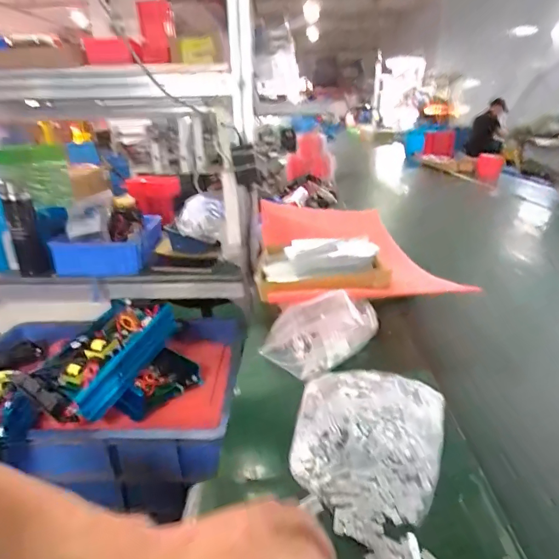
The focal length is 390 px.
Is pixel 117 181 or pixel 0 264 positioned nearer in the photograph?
pixel 0 264

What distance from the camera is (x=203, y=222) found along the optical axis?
1.05m

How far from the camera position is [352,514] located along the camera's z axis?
1.242 feet

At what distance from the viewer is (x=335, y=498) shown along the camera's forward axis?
393 millimetres

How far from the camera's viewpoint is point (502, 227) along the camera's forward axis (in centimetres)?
256.3

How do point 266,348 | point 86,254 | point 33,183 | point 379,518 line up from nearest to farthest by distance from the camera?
point 379,518 < point 266,348 < point 86,254 < point 33,183

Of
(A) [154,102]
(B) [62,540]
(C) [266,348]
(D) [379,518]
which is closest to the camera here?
(B) [62,540]

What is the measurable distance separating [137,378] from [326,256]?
45.8cm

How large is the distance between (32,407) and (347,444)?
55.8 cm

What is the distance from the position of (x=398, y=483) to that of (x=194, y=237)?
2.735 feet

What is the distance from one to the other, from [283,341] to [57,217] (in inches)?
30.71

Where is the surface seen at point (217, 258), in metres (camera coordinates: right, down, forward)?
(-0.166, -0.055, 1.062)

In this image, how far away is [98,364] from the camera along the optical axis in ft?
2.42

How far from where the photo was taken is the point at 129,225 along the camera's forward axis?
104.4 cm

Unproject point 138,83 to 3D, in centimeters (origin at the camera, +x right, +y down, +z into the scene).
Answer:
(-27.9, -39.0, 78.4)

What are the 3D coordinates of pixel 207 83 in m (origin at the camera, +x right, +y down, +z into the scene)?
(-0.143, -0.391, 0.785)

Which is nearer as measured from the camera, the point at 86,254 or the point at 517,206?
the point at 86,254

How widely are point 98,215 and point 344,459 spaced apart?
33.32 inches

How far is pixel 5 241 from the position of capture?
960 millimetres

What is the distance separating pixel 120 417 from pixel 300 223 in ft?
2.10

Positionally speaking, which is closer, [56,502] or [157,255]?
[56,502]

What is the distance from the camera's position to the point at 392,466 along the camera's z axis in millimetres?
427

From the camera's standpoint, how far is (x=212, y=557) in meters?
0.28
